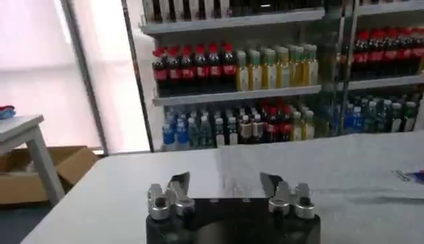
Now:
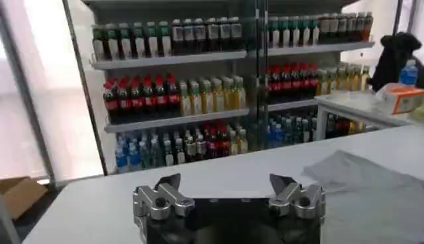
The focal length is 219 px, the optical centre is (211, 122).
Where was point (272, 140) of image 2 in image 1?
[348, 126]
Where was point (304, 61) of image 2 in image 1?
[401, 26]
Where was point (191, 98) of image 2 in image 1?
[249, 70]
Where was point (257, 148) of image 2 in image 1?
[328, 134]
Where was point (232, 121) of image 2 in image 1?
[296, 101]
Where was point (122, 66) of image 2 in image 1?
[173, 30]
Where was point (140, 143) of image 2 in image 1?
[189, 119]
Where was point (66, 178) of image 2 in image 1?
[118, 150]
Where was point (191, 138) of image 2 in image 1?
[246, 117]
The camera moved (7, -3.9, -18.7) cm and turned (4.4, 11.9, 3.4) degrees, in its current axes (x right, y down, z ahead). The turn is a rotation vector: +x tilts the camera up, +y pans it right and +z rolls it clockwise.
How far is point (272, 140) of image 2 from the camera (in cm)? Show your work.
Same point in image 1: (348, 126)
Lens distortion: small
Without the rotation = (348, 126) rotated by (-4.4, -11.9, -3.4) degrees = (292, 136)
Parallax in x = 292 - 272 = 20 px
Pixels from centre = 292 - 211 = 81 px
Depth = (focal length × move right - pixels from centre × move ahead) / parallax = (219 × 7 - 81 × (-18.7)) / 20 = (1533 - (-1514.7)) / 20 = 3047.7 / 20 = 152.4 cm
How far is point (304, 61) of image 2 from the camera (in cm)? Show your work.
Same point in image 1: (401, 26)
Lens distortion: small
Without the rotation = (401, 26) rotated by (-4.4, -11.9, -3.4) degrees = (324, 49)
Parallax in x = 324 - 304 = 20 px
Pixels from centre = 324 - 211 = 113 px
Depth = (focal length × move right - pixels from centre × move ahead) / parallax = (219 × 7 - 113 × (-18.7)) / 20 = (1533 - (-2113.1)) / 20 = 3646.1 / 20 = 182.3 cm
